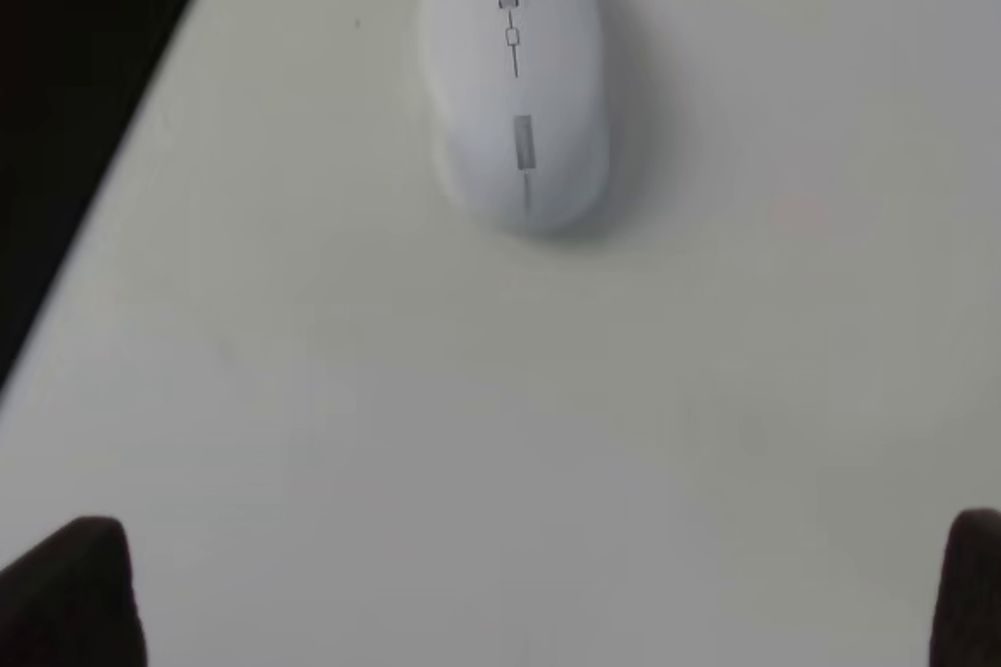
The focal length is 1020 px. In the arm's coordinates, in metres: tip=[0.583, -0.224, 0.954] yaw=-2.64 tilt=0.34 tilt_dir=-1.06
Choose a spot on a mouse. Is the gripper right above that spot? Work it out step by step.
Mouse: at (514, 80)
Spot straight below the gripper: (512, 334)
Gap right in the picture: about 0.001 m
Gap up in the picture: about 0.084 m
Picture right, in the arm's axes = (cos(yaw), sin(yaw)) = (cos(-2.64), sin(-2.64)) = (-0.877, -0.481)
Picture up, in the arm's axes = (-sin(yaw), cos(yaw)) = (0.481, -0.877)
Move = gap right * picture right + gap up * picture up = 0.001 * (-0.877, -0.481) + 0.084 * (0.481, -0.877) = (0.040, -0.074) m
Goal = tip + move = (0.583, -0.224) + (0.040, -0.074) = (0.623, -0.298) m
Length of the move = sqrt(0.040^2 + (-0.074)^2) = 0.084 m
Lined up (within 0.02 m)? 0.084 >= 0.02, so no
